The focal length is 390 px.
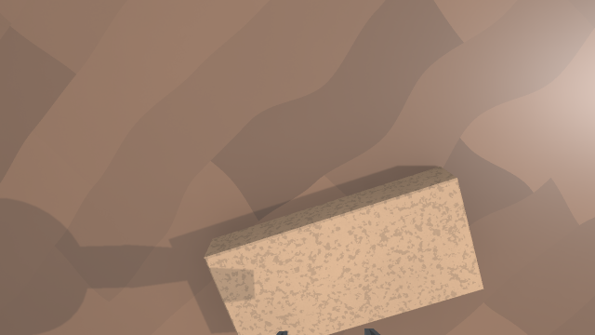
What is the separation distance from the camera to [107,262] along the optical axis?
199mm

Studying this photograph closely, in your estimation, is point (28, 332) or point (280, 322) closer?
point (280, 322)

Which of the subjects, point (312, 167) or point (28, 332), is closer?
point (312, 167)

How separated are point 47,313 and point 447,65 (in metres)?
0.237

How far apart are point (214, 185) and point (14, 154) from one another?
3.73 inches

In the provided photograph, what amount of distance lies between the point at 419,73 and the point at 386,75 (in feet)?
0.050

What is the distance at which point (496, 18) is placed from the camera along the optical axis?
0.172m

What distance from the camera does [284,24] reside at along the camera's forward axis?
171 millimetres

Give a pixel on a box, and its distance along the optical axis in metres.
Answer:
(349, 260), 0.177 metres

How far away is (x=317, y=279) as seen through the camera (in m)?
0.179

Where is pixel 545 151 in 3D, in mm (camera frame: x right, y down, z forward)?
(119, -8, 188)

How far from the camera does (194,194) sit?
19.0 cm

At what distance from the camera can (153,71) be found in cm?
17.6

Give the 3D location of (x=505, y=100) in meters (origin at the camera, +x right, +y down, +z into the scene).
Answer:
(0.097, -0.031, 0.181)

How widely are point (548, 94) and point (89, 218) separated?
0.747 ft

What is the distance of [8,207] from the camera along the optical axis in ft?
0.626

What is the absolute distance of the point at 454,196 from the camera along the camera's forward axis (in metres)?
0.170
